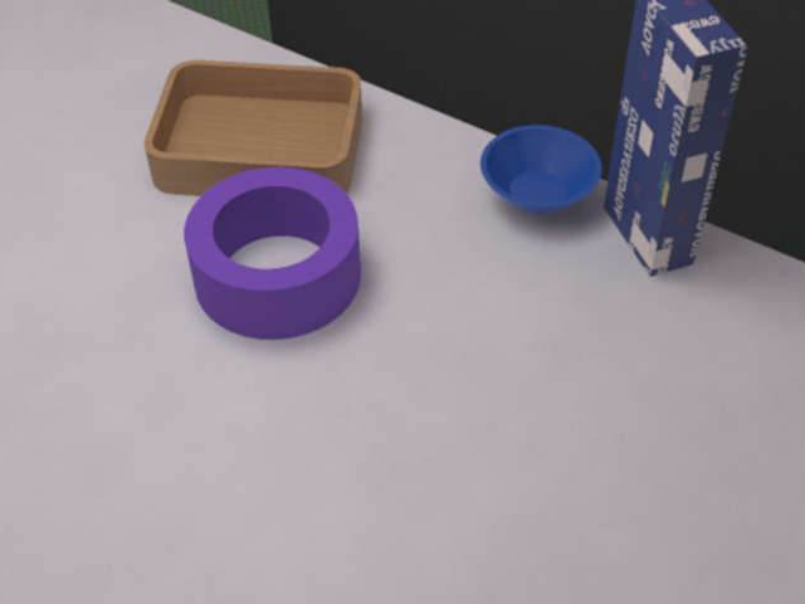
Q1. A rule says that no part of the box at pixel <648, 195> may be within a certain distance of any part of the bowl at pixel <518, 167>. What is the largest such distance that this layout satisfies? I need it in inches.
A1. 0.2

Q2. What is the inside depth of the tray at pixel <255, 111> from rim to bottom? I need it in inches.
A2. 1.2

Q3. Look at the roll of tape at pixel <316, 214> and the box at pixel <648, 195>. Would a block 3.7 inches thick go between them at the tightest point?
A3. yep

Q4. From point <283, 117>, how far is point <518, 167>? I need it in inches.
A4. 7.4

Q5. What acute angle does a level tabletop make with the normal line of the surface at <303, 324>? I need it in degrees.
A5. 0

